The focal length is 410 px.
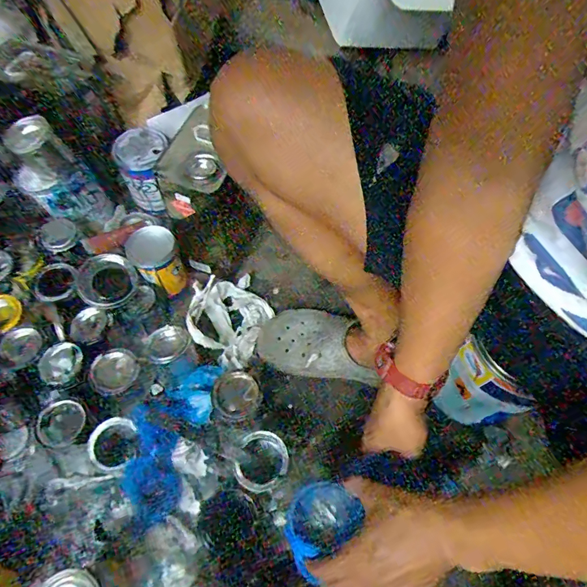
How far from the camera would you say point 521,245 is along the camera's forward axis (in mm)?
336

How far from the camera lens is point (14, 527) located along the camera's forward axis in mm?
574

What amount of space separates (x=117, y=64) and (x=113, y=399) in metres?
0.599

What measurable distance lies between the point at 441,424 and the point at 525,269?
19.8 cm

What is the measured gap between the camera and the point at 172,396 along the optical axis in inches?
24.71

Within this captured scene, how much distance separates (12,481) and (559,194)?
759 mm

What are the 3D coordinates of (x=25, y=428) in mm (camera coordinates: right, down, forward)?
(-407, 205, 619)

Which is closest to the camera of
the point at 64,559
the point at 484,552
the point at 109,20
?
the point at 484,552

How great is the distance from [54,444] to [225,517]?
26.9 centimetres

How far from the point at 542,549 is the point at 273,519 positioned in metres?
0.389

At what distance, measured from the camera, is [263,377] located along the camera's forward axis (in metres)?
0.649

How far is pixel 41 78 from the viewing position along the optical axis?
2.317 feet

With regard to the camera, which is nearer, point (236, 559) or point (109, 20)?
point (236, 559)

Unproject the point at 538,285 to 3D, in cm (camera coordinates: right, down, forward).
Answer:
(19.8, -0.7, 33.0)

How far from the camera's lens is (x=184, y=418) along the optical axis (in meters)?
0.619

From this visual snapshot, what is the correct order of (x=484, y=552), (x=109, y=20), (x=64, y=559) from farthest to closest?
(x=109, y=20) > (x=64, y=559) > (x=484, y=552)

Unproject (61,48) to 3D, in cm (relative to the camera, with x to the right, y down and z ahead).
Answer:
(-37.6, -39.8, 66.3)

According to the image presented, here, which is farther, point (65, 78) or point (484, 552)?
point (65, 78)

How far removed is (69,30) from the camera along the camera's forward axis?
62.9cm

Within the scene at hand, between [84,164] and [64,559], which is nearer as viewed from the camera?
[64,559]

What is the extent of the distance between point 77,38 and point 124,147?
17.5cm

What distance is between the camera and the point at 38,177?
0.672 metres

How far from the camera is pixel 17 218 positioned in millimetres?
703
